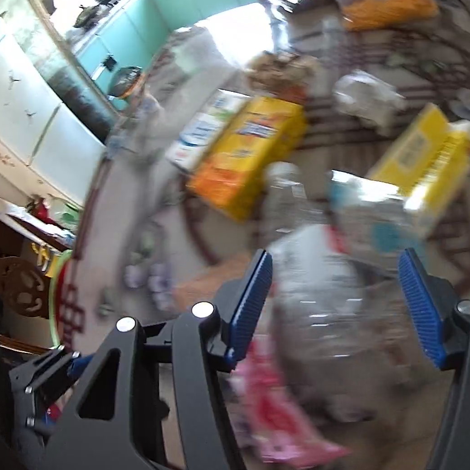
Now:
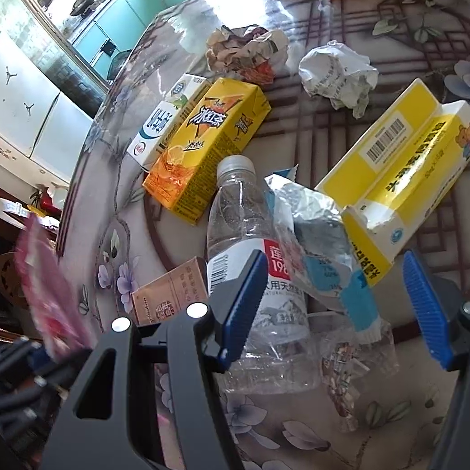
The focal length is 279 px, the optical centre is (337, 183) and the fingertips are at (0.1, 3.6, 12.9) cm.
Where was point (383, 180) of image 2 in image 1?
[411, 180]
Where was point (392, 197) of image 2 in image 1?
[424, 192]
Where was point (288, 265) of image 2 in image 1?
[349, 241]
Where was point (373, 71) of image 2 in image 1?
[398, 97]
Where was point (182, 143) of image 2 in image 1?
[229, 150]
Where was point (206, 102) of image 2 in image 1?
[249, 116]
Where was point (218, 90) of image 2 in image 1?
[261, 106]
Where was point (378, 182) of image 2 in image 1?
[407, 182]
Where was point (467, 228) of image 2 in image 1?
out of view
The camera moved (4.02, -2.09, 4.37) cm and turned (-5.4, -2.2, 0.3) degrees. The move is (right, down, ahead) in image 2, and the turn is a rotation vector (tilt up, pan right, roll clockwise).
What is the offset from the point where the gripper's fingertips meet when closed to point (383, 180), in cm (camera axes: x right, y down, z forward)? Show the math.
Match in image 1: (411, 180)
Lens distortion: small
Without the rotation = (411, 180) rotated by (5.4, 2.2, -0.3) degrees = (423, 153)
Parallax in x = 423 - 383 = 40 px
Pixels from centre = 423 - 337 = 86 px
Depth = (focal length * move right - pixels from centre * move ahead) / parallax = (279 * 4.02 - 86 * 4.37) / 40 = (1121.58 - 375.82) / 40 = 745.76 / 40 = 18.6 cm
Right of the camera = (x - centre x) * depth / focal length = (383 - 337) * 18.6 / 279 = 3.1 cm
Down from the camera = (y - centre y) * depth / focal length = (180 - 183) * 18.6 / 279 = -0.2 cm
Offset = (right, down, depth) - fingertips = (3.1, -0.2, 18.6) - (0.1, 3.6, 12.9) = (3.0, -3.8, 5.7) cm
Is that point where the fingertips would close? no
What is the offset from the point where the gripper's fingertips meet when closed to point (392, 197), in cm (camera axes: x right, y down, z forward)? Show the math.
Match in image 1: (424, 192)
Lens distortion: small
Without the rotation = (424, 192) rotated by (5.4, 2.2, -0.3) degrees = (436, 165)
Parallax in x = 436 - 392 = 44 px
Pixels from centre = 436 - 337 = 99 px
Depth = (focal length * move right - pixels from centre * move ahead) / parallax = (279 * 4.02 - 99 * 4.37) / 44 = (1121.58 - 432.63) / 44 = 688.95 / 44 = 15.7 cm
Right of the camera = (x - centre x) * depth / focal length = (392 - 337) * 15.7 / 279 = 3.1 cm
Down from the camera = (y - centre y) * depth / focal length = (197 - 183) * 15.7 / 279 = 0.8 cm
Offset = (right, down, depth) - fingertips = (3.1, 0.8, 15.7) - (0.1, 3.6, 12.9) = (3.0, -2.8, 2.8) cm
Is that point where the fingertips would close? no
